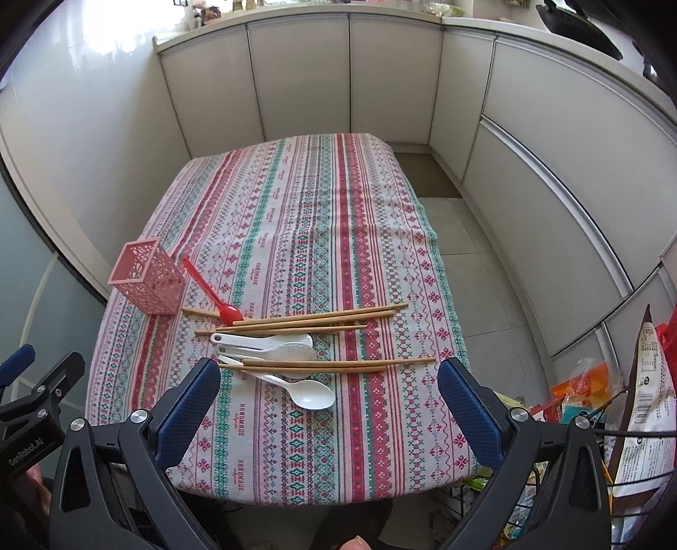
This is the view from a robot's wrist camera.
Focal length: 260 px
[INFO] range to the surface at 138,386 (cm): 29
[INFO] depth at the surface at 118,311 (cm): 36
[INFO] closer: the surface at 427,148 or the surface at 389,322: surface at 389,322
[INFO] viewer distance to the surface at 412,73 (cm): 82
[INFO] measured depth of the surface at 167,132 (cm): 83
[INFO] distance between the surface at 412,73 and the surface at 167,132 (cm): 111
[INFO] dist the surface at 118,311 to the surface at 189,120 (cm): 104
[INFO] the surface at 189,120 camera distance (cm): 91
